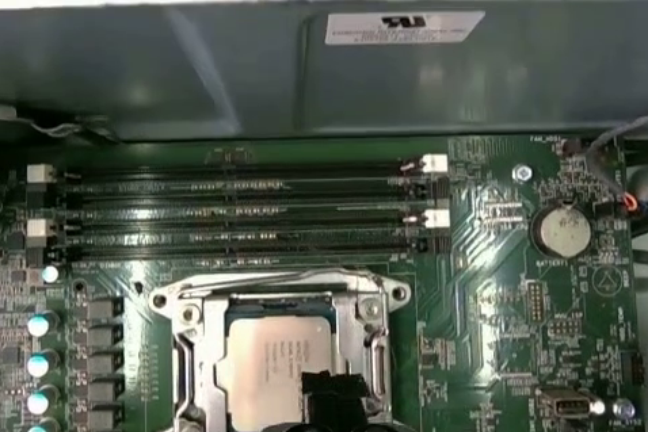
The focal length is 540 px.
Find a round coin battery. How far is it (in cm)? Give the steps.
Position in the image: (560, 232)
Endpoints: (532, 232), (591, 232)
Span in pixels = 591 - 532 = 59 px
Real span ≈ 2.3 cm
Depth = focal length * real span / span in pixels = 540 * 2.3 / 59 = 21.1 cm
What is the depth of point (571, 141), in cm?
21.7
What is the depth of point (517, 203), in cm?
21.6
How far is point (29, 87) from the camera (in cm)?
15.3
